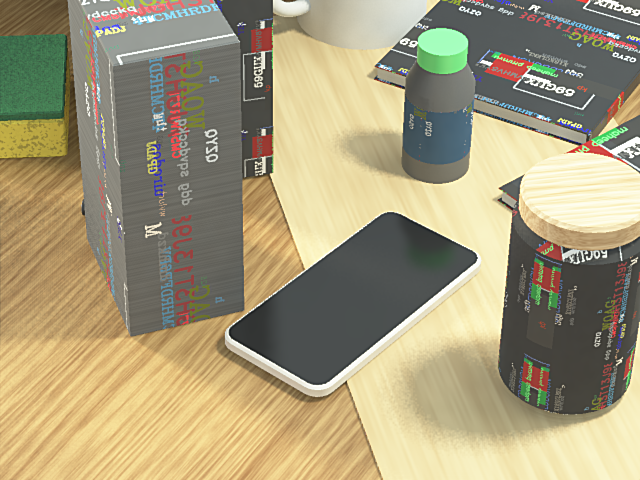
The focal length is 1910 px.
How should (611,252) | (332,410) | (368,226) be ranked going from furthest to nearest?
(368,226) > (332,410) > (611,252)

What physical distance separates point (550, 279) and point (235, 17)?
0.267m

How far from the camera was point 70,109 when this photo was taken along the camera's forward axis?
4.066ft

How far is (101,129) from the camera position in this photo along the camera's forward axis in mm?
1017

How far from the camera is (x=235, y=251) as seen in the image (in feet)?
3.460

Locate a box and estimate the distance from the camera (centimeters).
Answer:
[161, 156], 99.7 centimeters

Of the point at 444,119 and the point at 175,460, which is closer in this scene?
the point at 175,460

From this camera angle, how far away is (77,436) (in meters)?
1.003

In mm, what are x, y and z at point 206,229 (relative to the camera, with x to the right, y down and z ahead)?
(-62, -6, 1038)

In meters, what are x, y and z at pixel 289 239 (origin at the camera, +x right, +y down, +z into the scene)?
(-0.018, 0.000, 1.136)

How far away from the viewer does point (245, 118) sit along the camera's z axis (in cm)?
115.2

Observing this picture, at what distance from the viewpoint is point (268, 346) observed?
104.6 centimetres

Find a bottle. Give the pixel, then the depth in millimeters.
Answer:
(438,109), 1143 millimeters

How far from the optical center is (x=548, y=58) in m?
1.270

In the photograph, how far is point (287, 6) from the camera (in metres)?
1.285

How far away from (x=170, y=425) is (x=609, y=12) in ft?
1.596

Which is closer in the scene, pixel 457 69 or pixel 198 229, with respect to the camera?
pixel 198 229

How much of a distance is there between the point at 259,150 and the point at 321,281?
0.118 metres

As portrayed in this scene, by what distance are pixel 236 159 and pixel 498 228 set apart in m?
0.201
